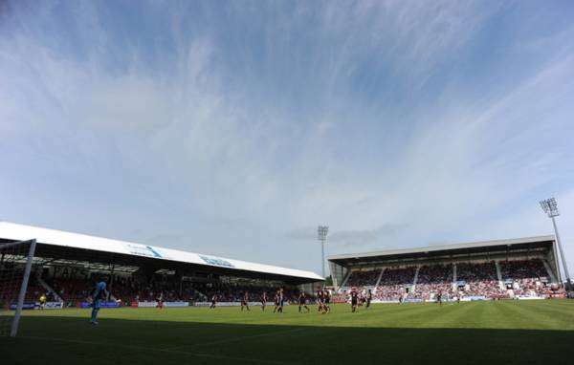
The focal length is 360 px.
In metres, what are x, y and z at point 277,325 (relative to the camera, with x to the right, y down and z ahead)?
(-0.43, 6.77, 17.02)

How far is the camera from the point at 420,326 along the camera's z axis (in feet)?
50.7

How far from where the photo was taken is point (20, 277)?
1662 inches

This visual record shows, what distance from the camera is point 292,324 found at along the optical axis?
1750 cm

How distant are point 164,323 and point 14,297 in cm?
2937

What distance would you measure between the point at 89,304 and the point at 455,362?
4706cm

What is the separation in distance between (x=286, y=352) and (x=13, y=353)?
20.4 feet

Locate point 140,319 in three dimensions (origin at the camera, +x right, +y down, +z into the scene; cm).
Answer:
(-862, 805, 2108)

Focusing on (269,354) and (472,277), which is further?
(472,277)

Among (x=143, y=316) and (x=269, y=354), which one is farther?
(x=143, y=316)

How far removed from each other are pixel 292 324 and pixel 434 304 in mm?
36659

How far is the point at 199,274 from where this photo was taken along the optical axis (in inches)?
2645

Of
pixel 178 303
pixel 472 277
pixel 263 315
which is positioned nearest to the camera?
pixel 263 315

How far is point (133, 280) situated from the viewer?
192ft

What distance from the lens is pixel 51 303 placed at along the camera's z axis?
39094 millimetres

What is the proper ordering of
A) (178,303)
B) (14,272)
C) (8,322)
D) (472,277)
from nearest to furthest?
(8,322)
(14,272)
(178,303)
(472,277)

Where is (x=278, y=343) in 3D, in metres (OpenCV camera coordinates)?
(-0.23, 4.60, 10.26)

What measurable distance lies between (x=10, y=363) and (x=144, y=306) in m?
46.0

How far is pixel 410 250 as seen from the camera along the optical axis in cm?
7806

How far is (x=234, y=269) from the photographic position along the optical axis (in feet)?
209

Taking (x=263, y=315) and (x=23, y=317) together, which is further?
(x=263, y=315)

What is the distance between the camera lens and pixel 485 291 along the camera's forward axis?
65688mm

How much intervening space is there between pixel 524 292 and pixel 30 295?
7266 cm
